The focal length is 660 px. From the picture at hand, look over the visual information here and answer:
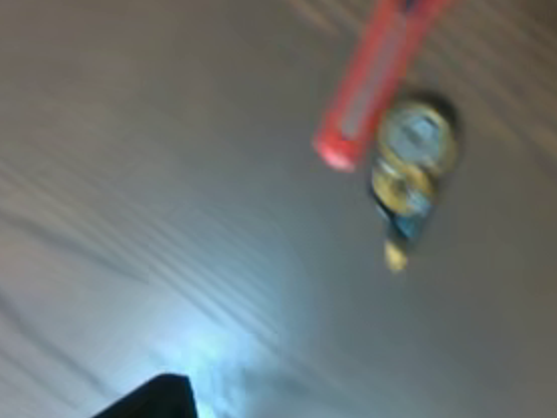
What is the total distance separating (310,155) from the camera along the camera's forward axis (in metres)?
0.392

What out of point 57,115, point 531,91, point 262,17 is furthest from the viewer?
point 57,115

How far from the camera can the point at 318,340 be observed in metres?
0.400

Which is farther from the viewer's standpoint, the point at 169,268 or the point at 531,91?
the point at 169,268

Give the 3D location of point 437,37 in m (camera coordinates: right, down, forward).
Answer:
(0.093, -0.102, 0.373)

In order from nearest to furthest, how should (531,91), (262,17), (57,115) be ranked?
1. (531,91)
2. (262,17)
3. (57,115)

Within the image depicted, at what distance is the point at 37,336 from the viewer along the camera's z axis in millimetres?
432

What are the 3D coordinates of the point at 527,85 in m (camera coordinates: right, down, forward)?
(0.147, -0.073, 0.365)

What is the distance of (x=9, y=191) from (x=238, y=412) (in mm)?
191

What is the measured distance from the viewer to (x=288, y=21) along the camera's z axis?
0.389m

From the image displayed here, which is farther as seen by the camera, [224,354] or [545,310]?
[224,354]

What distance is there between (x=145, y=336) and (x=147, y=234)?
6.2 cm

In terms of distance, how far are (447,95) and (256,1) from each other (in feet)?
0.413

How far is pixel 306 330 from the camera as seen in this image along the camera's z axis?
15.79 inches

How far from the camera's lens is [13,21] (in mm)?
419

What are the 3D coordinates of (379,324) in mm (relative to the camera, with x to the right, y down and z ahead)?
(61, 69, 393)

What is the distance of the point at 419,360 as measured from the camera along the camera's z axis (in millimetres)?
390

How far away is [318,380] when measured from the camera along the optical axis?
1.319 feet

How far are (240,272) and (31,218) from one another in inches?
5.09

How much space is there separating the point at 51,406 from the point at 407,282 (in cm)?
22.9

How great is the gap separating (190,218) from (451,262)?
0.520 feet

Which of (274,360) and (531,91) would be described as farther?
(274,360)

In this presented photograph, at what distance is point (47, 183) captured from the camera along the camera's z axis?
1.389ft
